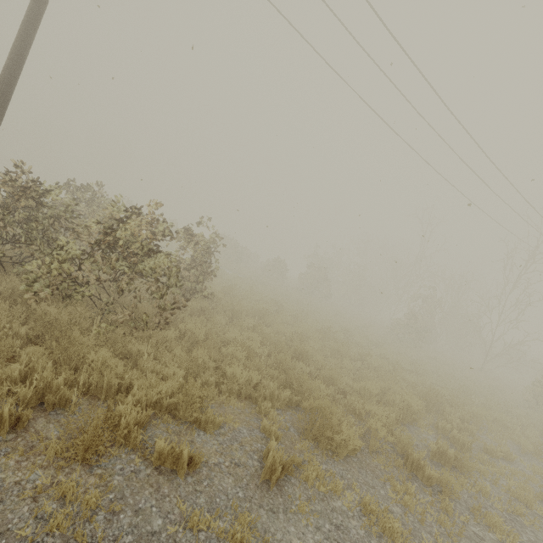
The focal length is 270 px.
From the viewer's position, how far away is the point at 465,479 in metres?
5.25

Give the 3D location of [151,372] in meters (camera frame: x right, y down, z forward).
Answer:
(-2.15, 1.82, 4.87)

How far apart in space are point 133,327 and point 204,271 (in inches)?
149

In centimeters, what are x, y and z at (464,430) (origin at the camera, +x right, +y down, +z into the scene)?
(566, 466, 796)

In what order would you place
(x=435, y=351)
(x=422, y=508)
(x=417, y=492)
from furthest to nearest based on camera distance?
(x=435, y=351), (x=417, y=492), (x=422, y=508)

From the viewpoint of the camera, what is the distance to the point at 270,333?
887 cm

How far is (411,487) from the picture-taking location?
14.3 feet

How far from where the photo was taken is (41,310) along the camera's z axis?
4844 millimetres

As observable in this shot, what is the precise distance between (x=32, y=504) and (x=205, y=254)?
7621 mm

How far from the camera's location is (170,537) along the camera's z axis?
2553 millimetres

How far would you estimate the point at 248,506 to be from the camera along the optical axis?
3146 mm

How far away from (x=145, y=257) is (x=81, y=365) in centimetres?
259

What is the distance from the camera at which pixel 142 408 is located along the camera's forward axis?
370cm

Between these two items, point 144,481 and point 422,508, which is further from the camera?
point 422,508

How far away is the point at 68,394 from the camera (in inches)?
143

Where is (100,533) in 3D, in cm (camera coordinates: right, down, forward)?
(-150, 230, 238)

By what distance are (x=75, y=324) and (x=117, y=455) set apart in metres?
2.66

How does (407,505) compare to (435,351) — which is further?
(435,351)

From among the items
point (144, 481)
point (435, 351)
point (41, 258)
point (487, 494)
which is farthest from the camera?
point (435, 351)

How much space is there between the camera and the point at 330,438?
479 cm

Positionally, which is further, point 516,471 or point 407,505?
point 516,471
